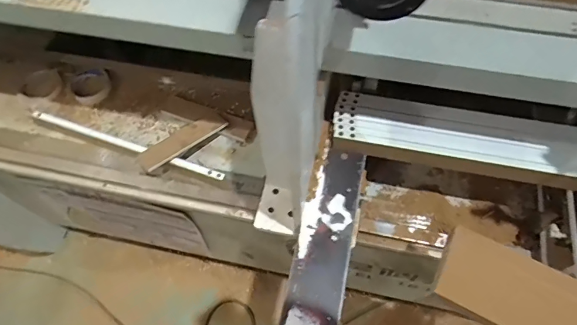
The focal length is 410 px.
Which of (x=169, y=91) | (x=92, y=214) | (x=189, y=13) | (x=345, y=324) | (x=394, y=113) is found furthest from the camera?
(x=345, y=324)

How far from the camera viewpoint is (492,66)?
0.629 metres

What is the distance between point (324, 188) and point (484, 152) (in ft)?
0.789

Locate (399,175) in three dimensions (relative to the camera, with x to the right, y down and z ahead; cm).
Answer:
(20.7, 2.4, 76.1)

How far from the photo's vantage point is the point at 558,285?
1.667 feet

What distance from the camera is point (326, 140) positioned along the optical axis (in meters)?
0.674

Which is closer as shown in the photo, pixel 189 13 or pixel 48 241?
pixel 189 13

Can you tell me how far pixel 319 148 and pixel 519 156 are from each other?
295mm

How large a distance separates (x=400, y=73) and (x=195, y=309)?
922 mm

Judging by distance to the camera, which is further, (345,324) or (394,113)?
(345,324)

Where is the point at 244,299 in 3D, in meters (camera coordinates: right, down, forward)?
(-0.126, 0.394, 1.174)

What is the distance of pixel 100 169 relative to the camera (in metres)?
0.782

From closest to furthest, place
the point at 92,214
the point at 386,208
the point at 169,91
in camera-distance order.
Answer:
the point at 386,208
the point at 169,91
the point at 92,214

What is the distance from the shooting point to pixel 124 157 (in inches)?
30.99

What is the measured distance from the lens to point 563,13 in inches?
19.97

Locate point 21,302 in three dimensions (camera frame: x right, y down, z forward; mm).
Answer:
(-777, 407, 1187)

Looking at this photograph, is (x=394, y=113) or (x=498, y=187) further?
(x=498, y=187)

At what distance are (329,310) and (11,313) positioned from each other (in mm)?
1088

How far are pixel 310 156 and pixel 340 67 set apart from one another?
14.5cm

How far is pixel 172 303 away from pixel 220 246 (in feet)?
0.990

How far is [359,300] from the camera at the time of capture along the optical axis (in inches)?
45.71

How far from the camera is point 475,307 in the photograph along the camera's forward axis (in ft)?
1.647

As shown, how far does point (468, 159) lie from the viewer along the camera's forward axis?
60.1 centimetres
